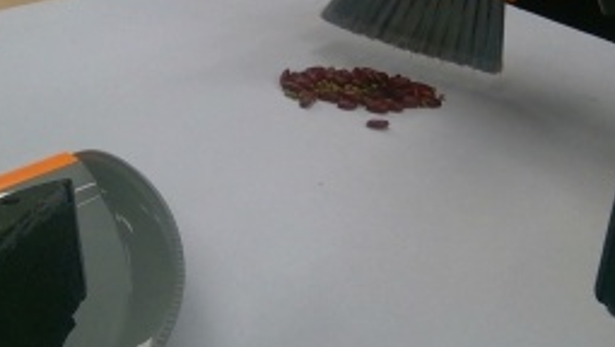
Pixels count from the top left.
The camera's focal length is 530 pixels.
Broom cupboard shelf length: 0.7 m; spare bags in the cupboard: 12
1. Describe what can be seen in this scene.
A small pile of dark red beans, mixed with some greenish bits, sits on a pale surface, with one bean lying just apart from it. A grey brush is above the pile, and a grey dustpan-like object with an orange strip is at the left. Dark parts show at the left and right edges.
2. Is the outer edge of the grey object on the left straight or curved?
Curved
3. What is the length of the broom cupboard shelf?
The broom cupboard shelf is 0.7 m long.
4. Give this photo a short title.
Sweeping up red beans
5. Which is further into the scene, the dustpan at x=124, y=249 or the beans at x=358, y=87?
The beans is the more distant one.
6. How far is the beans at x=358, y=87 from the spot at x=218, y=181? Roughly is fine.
The distance is about 6 inches.
